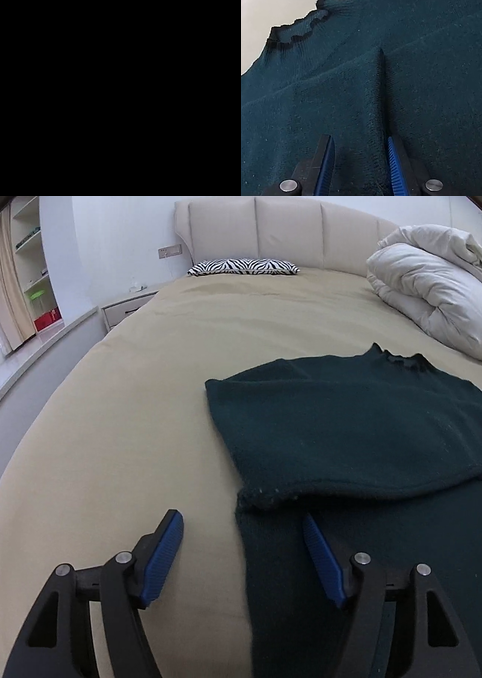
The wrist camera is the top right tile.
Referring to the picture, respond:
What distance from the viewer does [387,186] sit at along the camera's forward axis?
113 mm

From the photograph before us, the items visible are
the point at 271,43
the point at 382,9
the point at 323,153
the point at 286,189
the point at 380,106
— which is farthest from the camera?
the point at 271,43

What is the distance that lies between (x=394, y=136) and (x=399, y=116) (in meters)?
0.018

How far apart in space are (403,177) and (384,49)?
0.101 metres

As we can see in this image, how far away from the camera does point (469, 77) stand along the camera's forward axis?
11.3 cm

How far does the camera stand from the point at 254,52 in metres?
0.319

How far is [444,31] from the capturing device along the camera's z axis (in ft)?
0.441

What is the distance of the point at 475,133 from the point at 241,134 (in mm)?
214

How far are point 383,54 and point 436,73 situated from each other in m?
0.043

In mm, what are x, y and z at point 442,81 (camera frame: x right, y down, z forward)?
(45, -9, 122)

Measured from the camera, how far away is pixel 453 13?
136 mm

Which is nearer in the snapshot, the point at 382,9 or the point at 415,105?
the point at 415,105

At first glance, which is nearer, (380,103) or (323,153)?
(323,153)

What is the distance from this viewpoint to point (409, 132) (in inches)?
4.80

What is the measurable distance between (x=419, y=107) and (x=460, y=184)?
0.048 metres

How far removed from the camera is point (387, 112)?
13.5cm

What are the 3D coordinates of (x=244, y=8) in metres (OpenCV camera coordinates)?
(-0.324, -0.244, 0.537)

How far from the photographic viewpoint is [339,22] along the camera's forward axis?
206 millimetres

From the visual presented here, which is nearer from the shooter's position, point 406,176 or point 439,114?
point 406,176

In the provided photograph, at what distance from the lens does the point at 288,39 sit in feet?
0.799

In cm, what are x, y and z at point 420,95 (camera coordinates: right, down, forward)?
(3.4, -0.2, 12.7)

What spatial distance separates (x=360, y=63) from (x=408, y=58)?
34 millimetres

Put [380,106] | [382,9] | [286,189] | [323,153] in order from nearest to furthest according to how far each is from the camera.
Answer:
[286,189] < [323,153] < [380,106] < [382,9]
